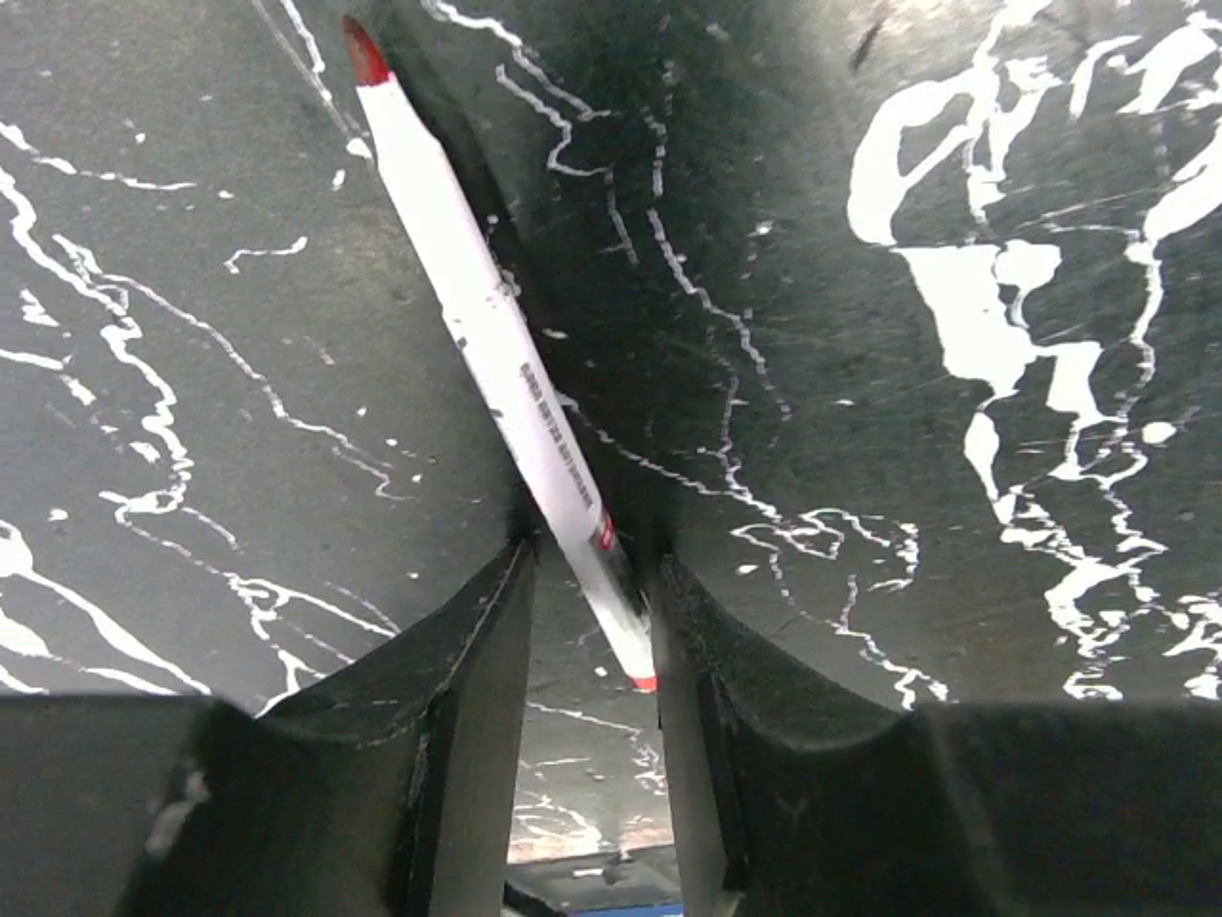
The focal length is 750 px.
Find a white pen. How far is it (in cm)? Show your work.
Pixel: (482, 314)
Opposite edges: (468, 368), (531, 338)
Apparent size = √((531 − 468)² + (368 − 338)²) = 70 px
True size ≈ 1.0 cm
Distance from the camera = focal length × true size / apparent size = 750 × 1.0 / 70 = 10.7 cm
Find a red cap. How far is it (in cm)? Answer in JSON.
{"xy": [371, 67], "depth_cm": 8.3}
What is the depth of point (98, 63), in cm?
8.7
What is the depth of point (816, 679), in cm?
8.1
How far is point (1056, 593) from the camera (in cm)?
14.9
